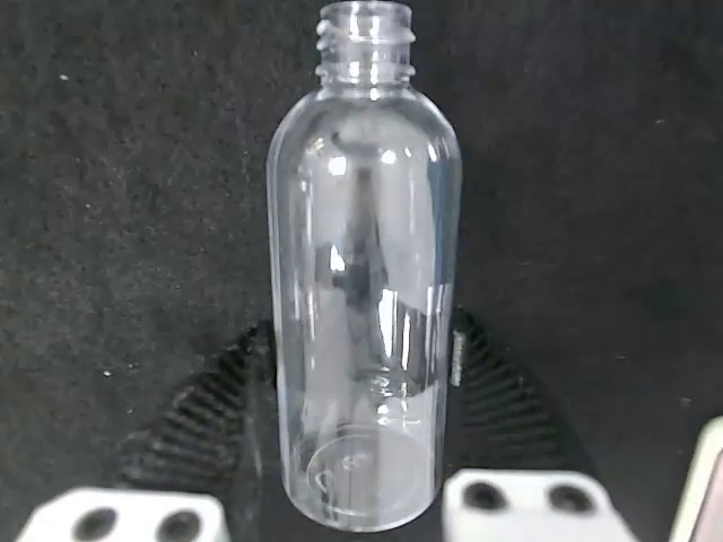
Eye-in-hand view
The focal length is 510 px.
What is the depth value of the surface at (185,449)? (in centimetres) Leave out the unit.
9.1
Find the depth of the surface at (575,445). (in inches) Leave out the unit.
3.5
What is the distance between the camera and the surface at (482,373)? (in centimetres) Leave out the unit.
10.9
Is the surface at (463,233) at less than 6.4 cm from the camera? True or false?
false
